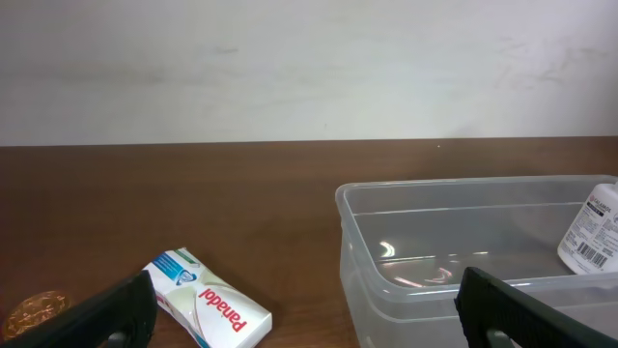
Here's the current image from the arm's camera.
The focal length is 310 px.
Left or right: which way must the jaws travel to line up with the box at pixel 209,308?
left
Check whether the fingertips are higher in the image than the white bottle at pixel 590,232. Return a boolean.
False.
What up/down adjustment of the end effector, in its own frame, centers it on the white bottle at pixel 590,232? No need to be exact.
Go 12 cm down.
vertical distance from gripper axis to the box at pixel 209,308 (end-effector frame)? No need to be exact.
Move 13 cm down.
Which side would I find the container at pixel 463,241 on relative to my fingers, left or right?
Hmm, right.
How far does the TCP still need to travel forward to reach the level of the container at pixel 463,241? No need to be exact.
Looks like 21 cm.
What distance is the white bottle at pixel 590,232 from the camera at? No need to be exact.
Maybe 32 cm.
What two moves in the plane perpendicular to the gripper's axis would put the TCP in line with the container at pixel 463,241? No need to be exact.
Shift 17 cm right and 14 cm down.
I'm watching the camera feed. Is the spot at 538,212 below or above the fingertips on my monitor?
The spot at 538,212 appears above the fingertips in the image.
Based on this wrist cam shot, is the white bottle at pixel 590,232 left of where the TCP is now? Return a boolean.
false
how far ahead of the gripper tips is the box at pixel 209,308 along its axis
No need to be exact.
Around 10 cm to go.
